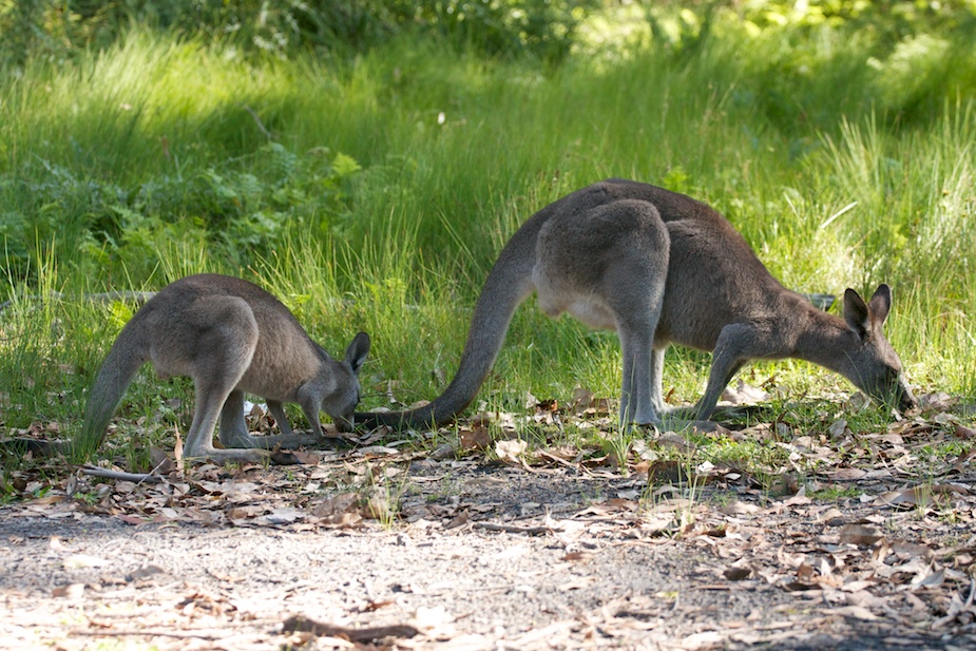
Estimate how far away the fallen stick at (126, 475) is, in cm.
978.5
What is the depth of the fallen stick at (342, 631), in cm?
621.5
